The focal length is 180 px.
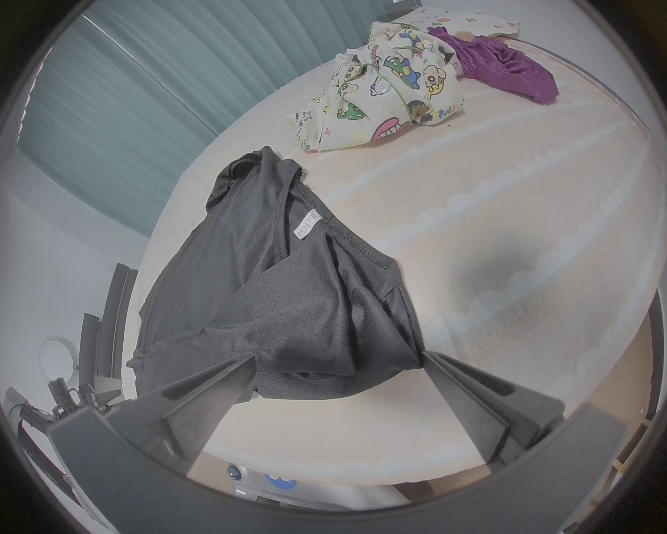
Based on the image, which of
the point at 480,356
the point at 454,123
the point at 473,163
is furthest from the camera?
the point at 454,123

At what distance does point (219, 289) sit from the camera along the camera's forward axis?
190mm

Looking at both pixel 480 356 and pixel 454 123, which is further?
pixel 454 123

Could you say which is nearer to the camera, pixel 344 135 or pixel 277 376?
pixel 277 376

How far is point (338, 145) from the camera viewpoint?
19.6 centimetres

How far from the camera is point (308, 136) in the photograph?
8.32 inches

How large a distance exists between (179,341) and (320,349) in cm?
23.4

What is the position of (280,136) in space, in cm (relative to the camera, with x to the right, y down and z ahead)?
(-11.1, -27.4, 31.8)

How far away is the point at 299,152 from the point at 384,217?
0.20 m

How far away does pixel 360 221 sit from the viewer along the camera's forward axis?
0.506ft

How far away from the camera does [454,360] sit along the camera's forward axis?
0.07m

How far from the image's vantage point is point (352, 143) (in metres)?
0.18

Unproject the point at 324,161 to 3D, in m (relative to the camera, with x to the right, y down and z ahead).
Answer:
(-0.011, -0.136, 0.211)

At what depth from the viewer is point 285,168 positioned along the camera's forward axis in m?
0.21

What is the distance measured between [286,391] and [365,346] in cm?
6.6

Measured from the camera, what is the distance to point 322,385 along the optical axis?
0.10 m

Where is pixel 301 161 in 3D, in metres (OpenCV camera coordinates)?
(-0.046, -0.151, 0.235)

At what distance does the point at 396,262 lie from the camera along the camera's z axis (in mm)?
121

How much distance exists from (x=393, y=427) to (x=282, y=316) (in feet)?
0.33

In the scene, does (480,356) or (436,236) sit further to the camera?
(436,236)

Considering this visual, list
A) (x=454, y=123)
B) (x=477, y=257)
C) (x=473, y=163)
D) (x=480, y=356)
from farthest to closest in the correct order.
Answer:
(x=454, y=123), (x=473, y=163), (x=477, y=257), (x=480, y=356)

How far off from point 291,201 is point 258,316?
131mm

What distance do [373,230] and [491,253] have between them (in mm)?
91
